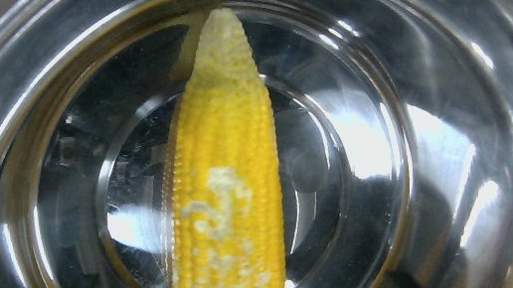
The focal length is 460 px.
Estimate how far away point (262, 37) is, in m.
0.22
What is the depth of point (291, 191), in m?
0.26
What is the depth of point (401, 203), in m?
0.24
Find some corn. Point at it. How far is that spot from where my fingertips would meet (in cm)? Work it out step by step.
Where the fingertips would meet: at (238, 283), depth ≈ 16.0 cm
Corn: at (230, 270), depth ≈ 18.5 cm
Forward = object depth − fingertip depth = 18.5 − 16.0 = 2.5 cm
Right of the fingertips ≈ -0.1 cm
Down from the fingertips ≈ 0.4 cm
Distance = √(forward² + right² + down²) = √(2.5² + (-0.1)² + 0.4²) = 2.5 cm
